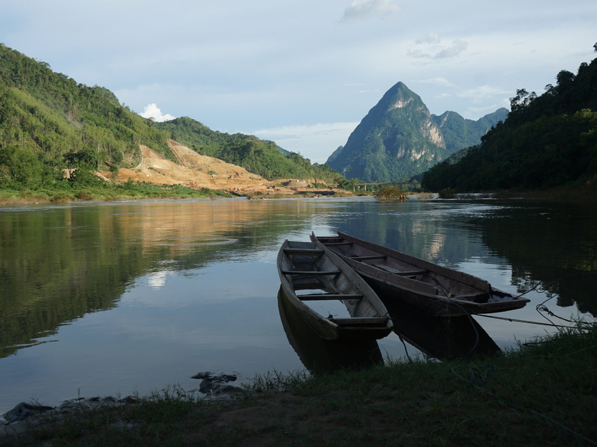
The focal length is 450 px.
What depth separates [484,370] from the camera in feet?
18.0

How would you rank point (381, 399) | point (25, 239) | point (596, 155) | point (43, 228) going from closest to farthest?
point (381, 399) < point (25, 239) < point (43, 228) < point (596, 155)

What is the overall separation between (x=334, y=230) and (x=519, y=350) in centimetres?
2198

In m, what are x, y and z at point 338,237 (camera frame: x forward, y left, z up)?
(17.34, -1.55, -0.53)

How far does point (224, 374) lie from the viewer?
655 cm

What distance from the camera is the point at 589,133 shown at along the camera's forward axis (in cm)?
6470

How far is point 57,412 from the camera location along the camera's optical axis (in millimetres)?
5012

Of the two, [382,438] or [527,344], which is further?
[527,344]

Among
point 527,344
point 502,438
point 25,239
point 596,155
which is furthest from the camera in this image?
point 596,155

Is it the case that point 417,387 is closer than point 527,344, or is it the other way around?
point 417,387

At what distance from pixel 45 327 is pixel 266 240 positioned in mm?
15165

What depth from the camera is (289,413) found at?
461 cm

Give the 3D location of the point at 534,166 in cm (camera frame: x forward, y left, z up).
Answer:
(7107, -3776, 908)

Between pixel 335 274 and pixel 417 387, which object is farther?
pixel 335 274

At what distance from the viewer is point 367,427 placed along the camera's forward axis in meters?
4.11

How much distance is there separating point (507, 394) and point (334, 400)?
1.77 m

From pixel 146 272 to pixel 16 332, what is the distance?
20.0 ft

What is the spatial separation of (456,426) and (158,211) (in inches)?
2026

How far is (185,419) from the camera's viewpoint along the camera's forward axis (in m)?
4.57

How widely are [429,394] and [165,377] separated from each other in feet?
12.4

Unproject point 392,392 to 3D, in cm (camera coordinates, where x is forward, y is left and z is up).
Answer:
(496, -104, -188)

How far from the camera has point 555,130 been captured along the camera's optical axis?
7693cm

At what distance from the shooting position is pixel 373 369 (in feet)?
19.7
